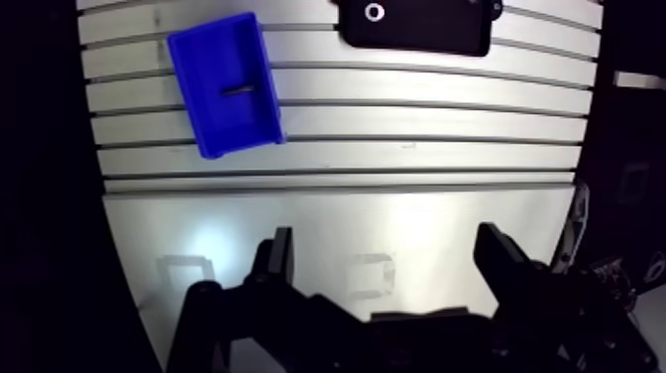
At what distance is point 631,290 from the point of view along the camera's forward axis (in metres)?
1.732

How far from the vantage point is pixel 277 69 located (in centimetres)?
47.1

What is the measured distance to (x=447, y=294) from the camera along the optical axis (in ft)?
2.141

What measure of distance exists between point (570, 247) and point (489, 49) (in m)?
0.429

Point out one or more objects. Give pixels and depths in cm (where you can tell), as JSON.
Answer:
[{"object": "small ring", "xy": [373, 12]}, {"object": "table", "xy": [396, 119], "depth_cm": 51.3}, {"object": "blue bin", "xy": [223, 129], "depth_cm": 49.5}, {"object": "bolt", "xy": [238, 88], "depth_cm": 47.0}, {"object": "black tray", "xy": [426, 27], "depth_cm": 45.0}]

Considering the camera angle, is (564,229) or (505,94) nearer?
(505,94)

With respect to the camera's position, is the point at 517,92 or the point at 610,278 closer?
the point at 517,92

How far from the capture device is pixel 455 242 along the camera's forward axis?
600 millimetres

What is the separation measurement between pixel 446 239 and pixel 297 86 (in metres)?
0.339

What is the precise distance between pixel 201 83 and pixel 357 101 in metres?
0.208

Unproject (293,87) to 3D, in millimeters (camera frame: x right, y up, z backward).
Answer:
(-32, 134, -484)

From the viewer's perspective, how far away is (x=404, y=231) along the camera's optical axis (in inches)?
22.88

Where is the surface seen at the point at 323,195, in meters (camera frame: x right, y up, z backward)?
(0.007, -0.008, -0.543)

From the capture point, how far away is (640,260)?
2032mm

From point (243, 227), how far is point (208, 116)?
17.3cm

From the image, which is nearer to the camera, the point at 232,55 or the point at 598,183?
the point at 232,55

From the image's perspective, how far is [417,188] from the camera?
556 millimetres

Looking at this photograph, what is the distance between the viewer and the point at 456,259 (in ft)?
2.026
